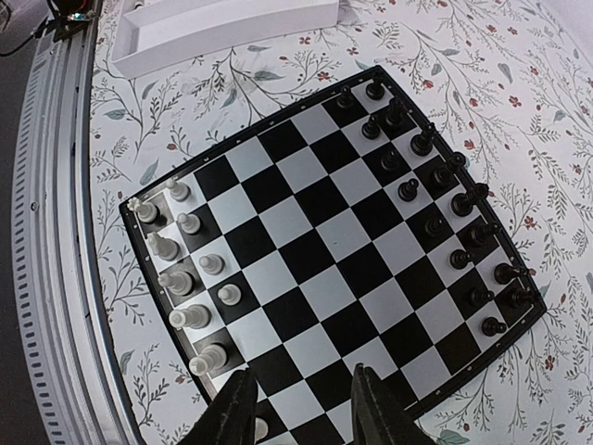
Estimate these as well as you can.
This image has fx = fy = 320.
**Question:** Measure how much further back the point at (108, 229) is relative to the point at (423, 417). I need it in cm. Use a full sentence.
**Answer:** Behind the point at (423, 417), at a greater camera distance, sits the point at (108, 229), by 5.7 cm.

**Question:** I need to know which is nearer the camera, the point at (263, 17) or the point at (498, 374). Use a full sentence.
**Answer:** Of the point at (263, 17) and the point at (498, 374), the camera is closer to the point at (498, 374).

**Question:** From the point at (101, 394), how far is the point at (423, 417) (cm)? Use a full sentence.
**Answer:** The point at (101, 394) and the point at (423, 417) sit about 28.9 cm from each other.

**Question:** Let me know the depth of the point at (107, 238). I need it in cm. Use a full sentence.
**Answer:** The distance between the lens and the point at (107, 238) is 26.5 cm.

